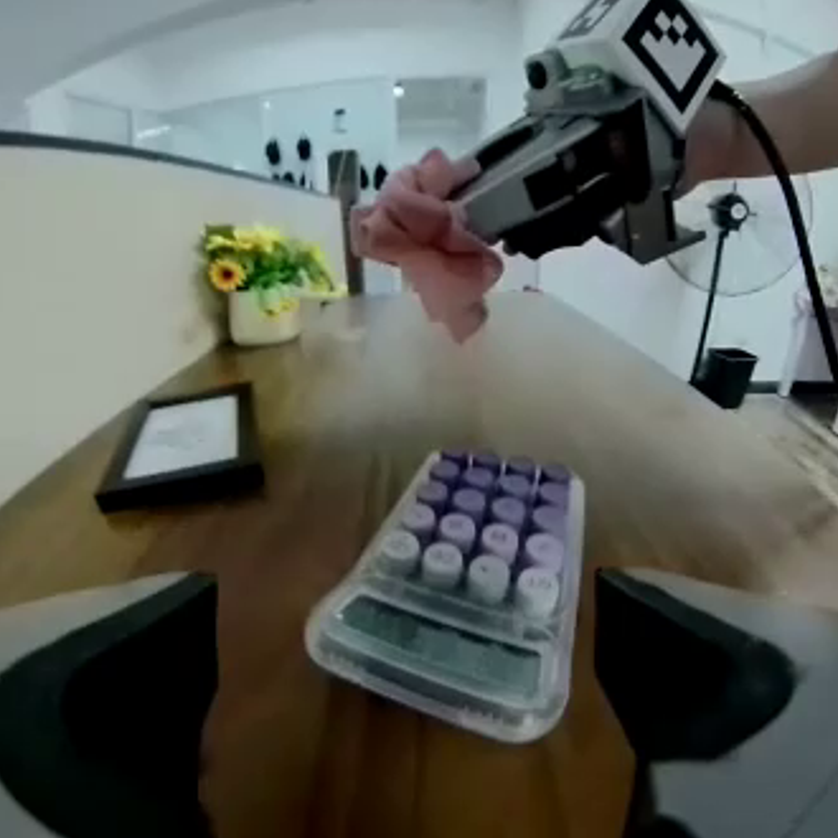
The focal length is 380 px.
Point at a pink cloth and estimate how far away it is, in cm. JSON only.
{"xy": [415, 232], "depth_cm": 18.0}
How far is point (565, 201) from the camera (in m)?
0.182
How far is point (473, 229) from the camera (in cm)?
18.9
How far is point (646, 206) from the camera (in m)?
0.186
